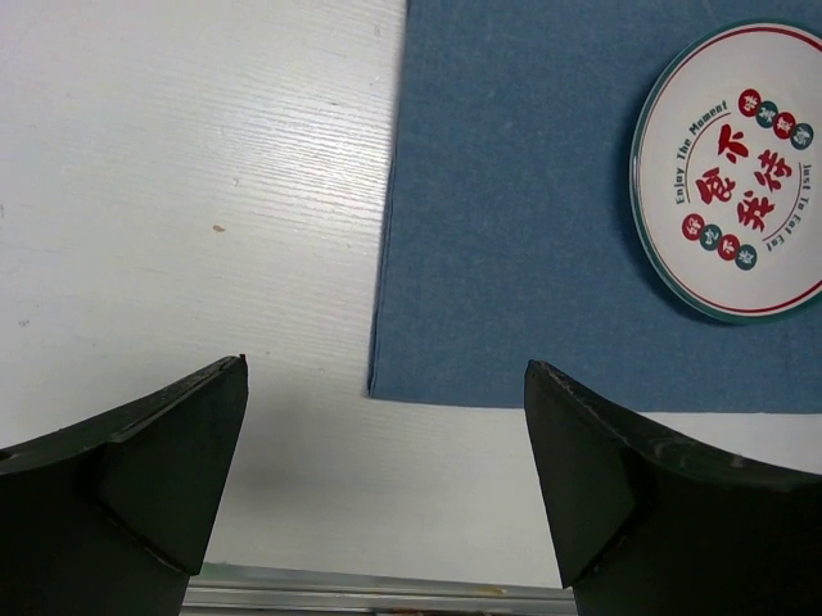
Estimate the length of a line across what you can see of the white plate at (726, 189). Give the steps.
Real span: about 19.1 cm
Edges: (726, 28), (726, 320)
Span in pixels = 320 - 28 = 292 px
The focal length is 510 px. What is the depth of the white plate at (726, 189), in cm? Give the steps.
Distance = focal length * real span / span in pixels = 510 * 19.1 / 292 = 33.4 cm
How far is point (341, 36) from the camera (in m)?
0.298
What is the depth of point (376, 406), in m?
0.322
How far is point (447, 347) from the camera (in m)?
0.324
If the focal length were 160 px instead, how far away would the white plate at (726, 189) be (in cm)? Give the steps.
Distance = focal length * real span / span in pixels = 160 * 19.1 / 292 = 10.5 cm
